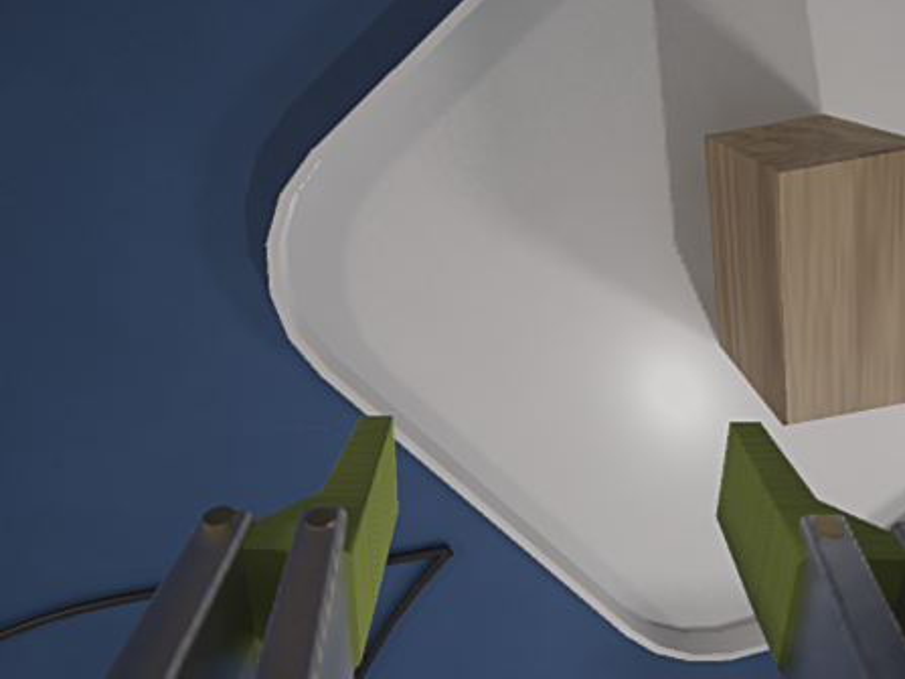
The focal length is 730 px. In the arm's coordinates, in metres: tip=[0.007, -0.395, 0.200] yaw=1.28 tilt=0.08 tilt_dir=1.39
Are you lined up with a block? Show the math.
Block: pixel (818, 262)
Going straight down, the gripper lands at: (511, 260)
Gap right in the picture ≈ 0.083 m
Gap up in the picture ≈ 0.019 m
Picture right, in the arm's axes = (cos(yaw), sin(yaw)) = (cos(1.28), sin(1.28)) = (0.287, 0.958)
Picture up, in the arm's axes = (-sin(yaw), cos(yaw)) = (-0.958, 0.287)
Move = gap right × picture right + gap up × picture up = 0.083 × (0.287, 0.958) + 0.019 × (-0.958, 0.287) = (0.006, 0.085) m
Target = tip + move = (0.007, -0.395) + (0.006, 0.085) = (0.013, -0.310) m
Length of the move = √(0.006² + 0.085²) = 0.085 m
Lined up (within 0.02 m)? 0.085 ≥ 0.02, so no
